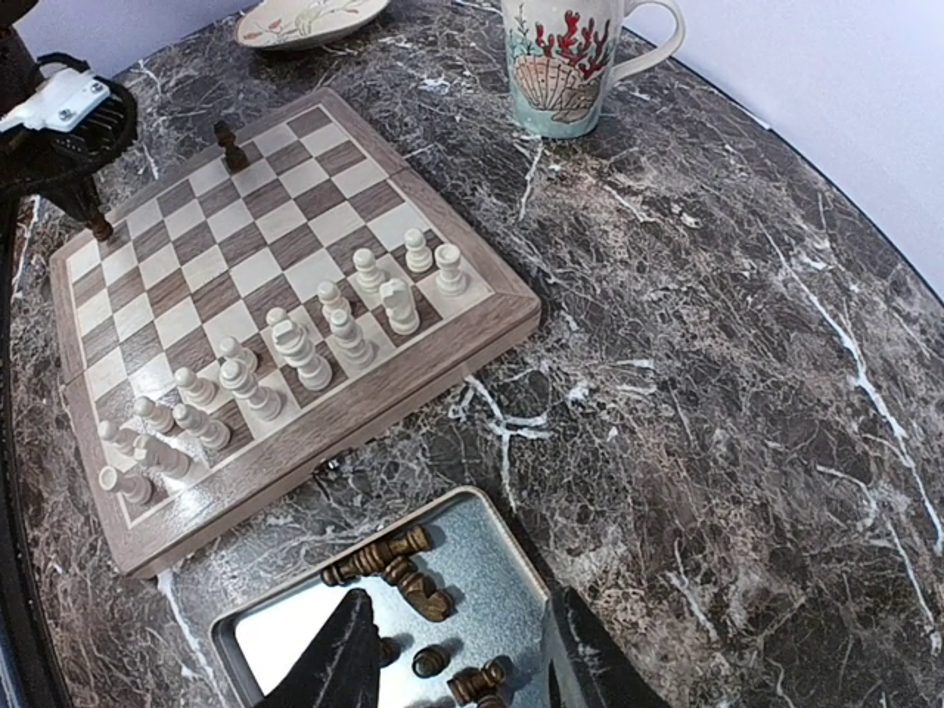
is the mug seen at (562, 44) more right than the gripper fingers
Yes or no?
yes

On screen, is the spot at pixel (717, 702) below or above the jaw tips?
below

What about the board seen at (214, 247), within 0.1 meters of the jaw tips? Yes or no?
no

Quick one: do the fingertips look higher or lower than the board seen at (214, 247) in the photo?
lower

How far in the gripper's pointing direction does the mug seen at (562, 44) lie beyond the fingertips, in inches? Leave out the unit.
11.6

